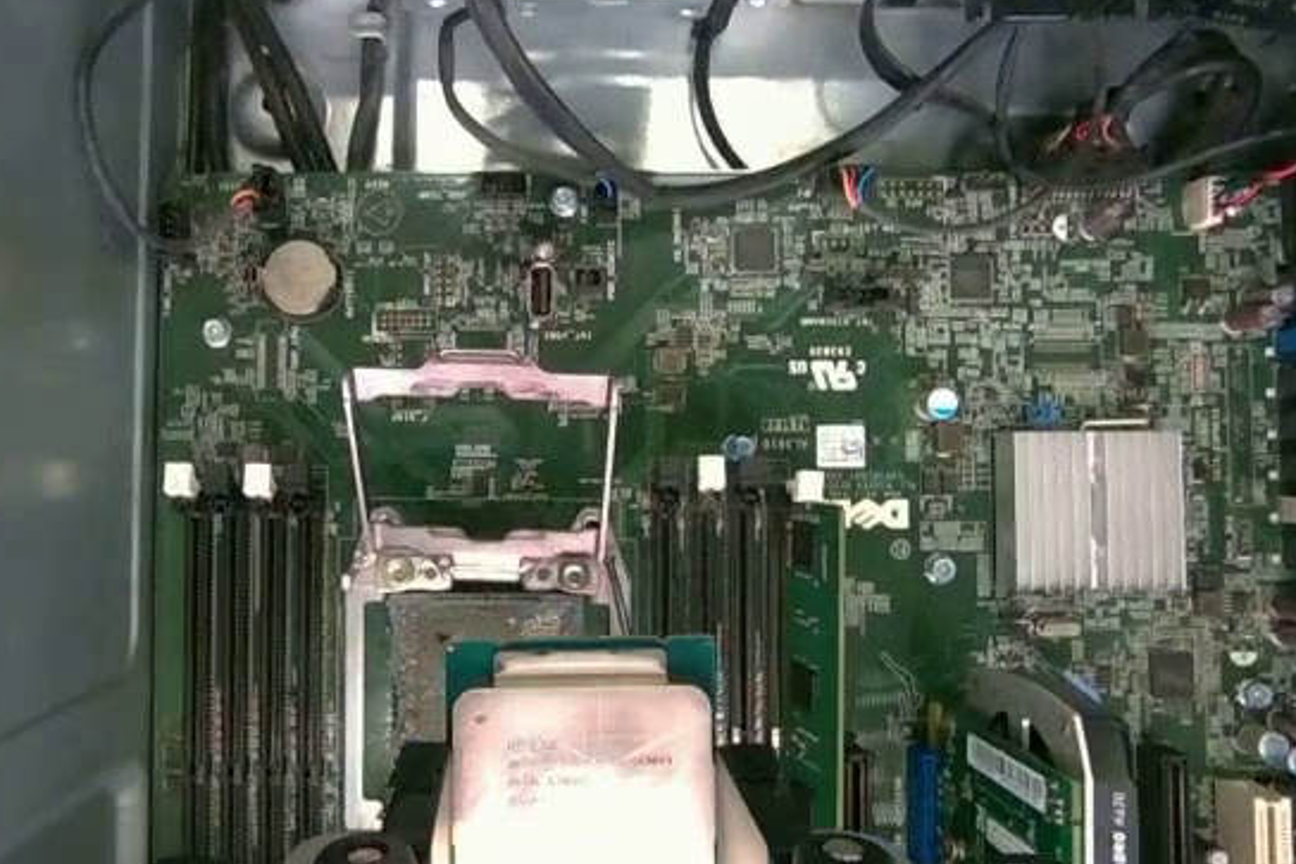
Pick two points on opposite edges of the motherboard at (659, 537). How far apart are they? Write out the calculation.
True size ~ 30.1 cm
Opposite edges: (155, 512), (1283, 569)
Apparent size = sqrt((1283 - 155)**2 + (569 - 512)**2) = 1129 px
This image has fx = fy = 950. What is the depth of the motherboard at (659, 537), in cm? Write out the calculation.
Distance from the camera = focal length * true size / apparent size = 950 * 30.1 / 1129 = 25.3 cm
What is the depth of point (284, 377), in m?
0.256
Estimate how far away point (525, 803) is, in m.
0.151
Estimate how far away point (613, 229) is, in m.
0.256
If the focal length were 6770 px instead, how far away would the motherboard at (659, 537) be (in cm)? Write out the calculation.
Distance from the camera = focal length * true size / apparent size = 6770 * 30.1 / 1129 = 180.5 cm
